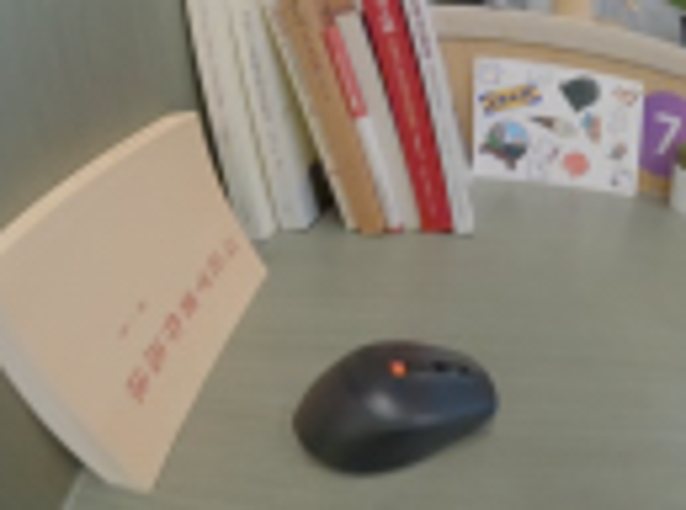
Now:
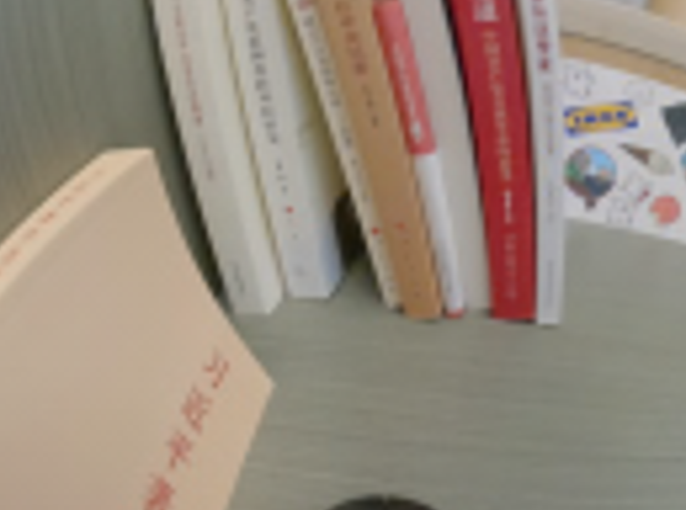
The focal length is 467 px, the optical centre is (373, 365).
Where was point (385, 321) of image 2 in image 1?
[347, 238]
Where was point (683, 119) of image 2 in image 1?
[579, 90]
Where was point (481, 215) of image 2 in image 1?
[402, 156]
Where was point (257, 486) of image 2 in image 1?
[253, 322]
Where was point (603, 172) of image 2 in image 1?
[517, 139]
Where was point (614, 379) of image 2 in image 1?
[512, 261]
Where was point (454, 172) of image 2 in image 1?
[381, 128]
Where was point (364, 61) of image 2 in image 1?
[319, 64]
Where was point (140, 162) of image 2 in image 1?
[188, 119]
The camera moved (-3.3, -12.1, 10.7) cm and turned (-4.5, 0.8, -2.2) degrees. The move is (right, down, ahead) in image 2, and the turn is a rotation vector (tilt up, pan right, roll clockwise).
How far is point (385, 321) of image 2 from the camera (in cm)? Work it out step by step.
Match in image 1: (347, 238)
Lens distortion: small
Corrected for the turn = (347, 238) rotated by (4.5, -0.8, 2.2) degrees = (345, 196)
Shift in y = 196 - 321 = -125 px
Pixels from centre = 196 - 365 = -169 px
Depth = (focal length · move down - pixels from centre · move ahead) / shift = (467 · (-12.1) - (-169) · 10.7) / (-125) = (-5650.7 - (-1808.3)) / (-125) = -3842.4 / (-125) = 30.7 cm
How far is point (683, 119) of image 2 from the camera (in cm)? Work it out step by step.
Match in image 1: (579, 90)
Lens distortion: too large to triangulate
Estimated depth ≈ 30.2 cm
